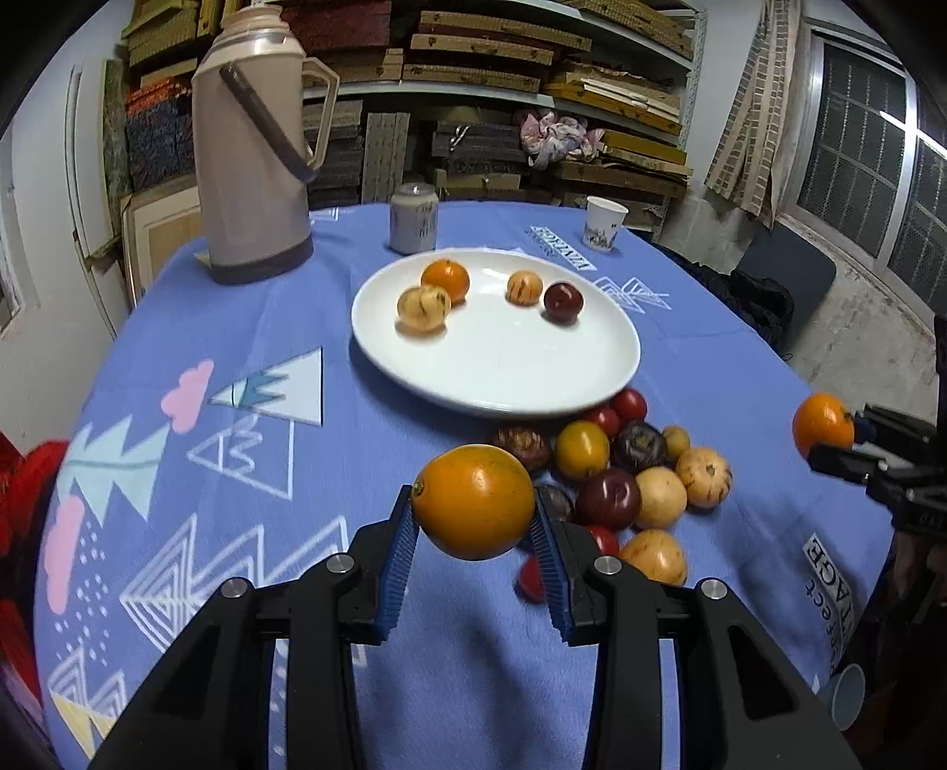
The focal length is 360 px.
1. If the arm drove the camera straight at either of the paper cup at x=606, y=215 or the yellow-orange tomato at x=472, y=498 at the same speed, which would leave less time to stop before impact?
the yellow-orange tomato
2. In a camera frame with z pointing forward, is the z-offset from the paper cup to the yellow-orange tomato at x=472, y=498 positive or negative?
negative
